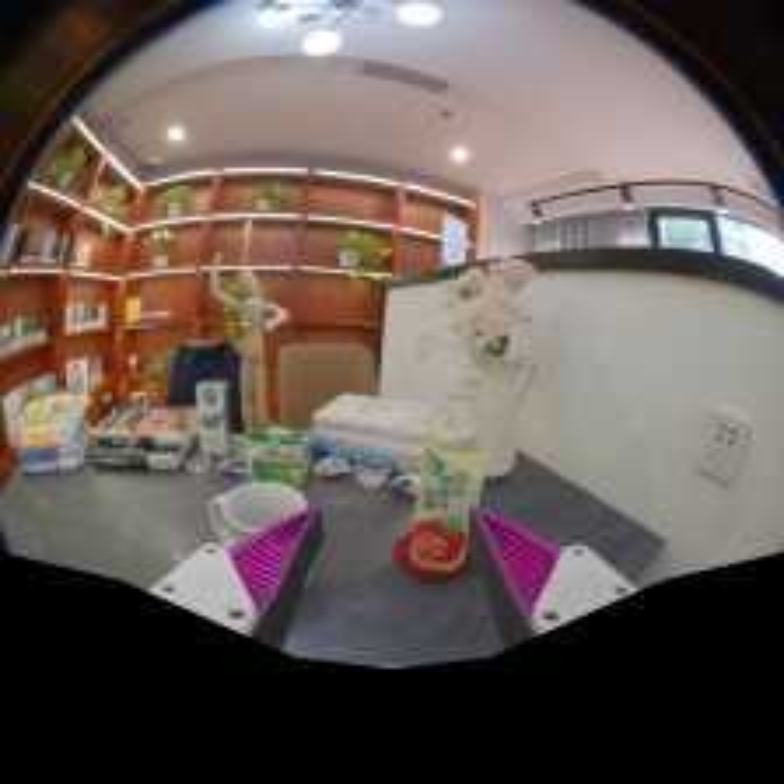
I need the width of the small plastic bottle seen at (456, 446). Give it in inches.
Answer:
It measures about 2.1 inches.
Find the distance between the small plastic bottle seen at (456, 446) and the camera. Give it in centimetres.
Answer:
Maybe 25.1 centimetres.
